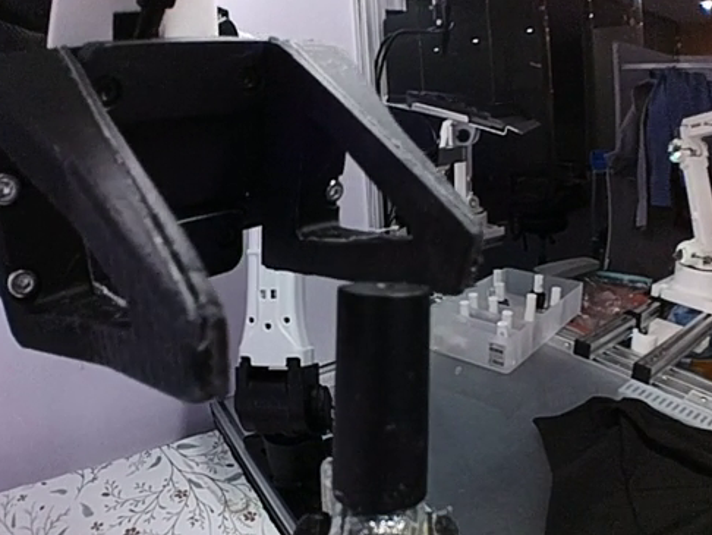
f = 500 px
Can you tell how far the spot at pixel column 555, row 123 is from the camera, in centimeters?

392.5 centimeters, roughly.

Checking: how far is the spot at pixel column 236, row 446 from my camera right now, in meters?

Depth: 0.571 meters.

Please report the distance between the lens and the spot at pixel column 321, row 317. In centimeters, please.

Somewhere near 74.1 centimeters.

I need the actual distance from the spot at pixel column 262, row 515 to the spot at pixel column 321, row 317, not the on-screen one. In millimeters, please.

About 337 millimeters, straight-line.

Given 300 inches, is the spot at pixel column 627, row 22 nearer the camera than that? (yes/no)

yes

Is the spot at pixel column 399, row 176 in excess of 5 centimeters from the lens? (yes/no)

yes

